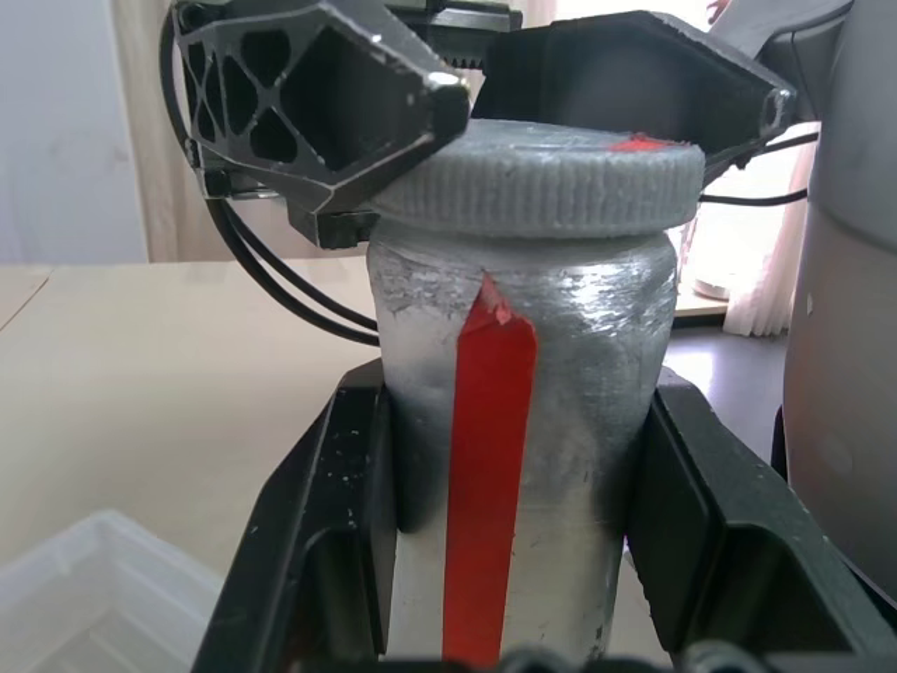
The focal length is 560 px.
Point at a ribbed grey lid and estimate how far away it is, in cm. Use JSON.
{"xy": [512, 178], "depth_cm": 5.8}
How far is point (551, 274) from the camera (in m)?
0.061
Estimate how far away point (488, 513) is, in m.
0.070
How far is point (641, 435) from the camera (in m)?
0.076
